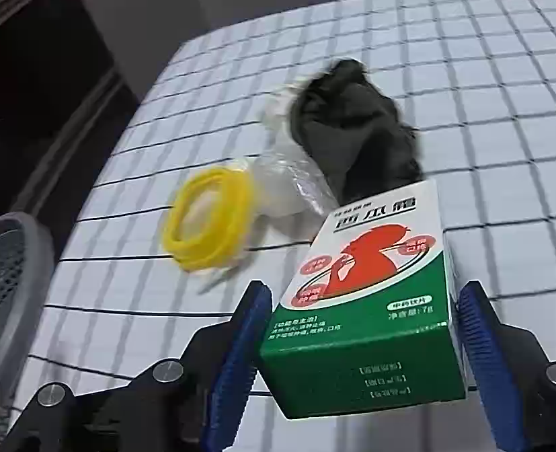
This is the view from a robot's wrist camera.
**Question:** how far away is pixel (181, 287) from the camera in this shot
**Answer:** That's 10.7 inches.

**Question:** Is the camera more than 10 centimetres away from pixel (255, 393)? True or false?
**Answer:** true

